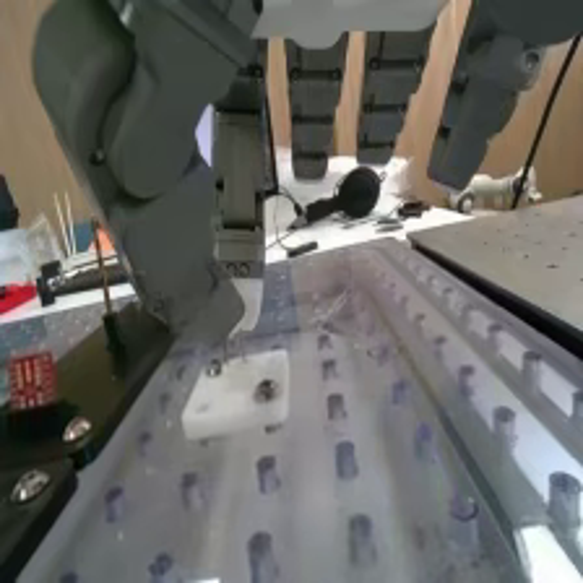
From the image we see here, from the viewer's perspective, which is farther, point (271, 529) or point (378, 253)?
point (378, 253)

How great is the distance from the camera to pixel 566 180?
104.45 inches

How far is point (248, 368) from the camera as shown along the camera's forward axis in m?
0.157

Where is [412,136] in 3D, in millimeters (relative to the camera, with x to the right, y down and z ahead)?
(804, -794, 2437)

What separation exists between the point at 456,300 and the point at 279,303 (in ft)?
0.372

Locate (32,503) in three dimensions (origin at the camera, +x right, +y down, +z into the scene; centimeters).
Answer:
(-8.0, 4.9, 10.8)

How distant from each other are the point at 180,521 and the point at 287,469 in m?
0.033

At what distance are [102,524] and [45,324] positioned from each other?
0.294 meters

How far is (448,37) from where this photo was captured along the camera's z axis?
234.0 centimetres

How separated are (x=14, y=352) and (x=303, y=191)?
85.1 centimetres

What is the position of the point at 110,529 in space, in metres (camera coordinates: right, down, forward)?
(-0.054, 0.053, 0.103)

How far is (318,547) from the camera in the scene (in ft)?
0.284

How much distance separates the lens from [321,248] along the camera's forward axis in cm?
72.3

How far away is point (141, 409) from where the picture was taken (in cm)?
16.0

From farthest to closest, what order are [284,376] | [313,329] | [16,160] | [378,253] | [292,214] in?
[16,160] → [292,214] → [378,253] → [313,329] → [284,376]

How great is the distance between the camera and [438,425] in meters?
0.115

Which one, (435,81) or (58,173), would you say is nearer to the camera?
(435,81)

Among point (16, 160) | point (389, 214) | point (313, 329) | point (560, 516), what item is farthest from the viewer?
point (16, 160)

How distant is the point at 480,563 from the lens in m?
0.077

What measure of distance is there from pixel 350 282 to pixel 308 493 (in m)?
0.168

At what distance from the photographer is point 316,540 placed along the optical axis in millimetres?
89

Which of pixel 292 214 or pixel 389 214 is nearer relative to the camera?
pixel 389 214

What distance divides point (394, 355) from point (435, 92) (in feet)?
8.586
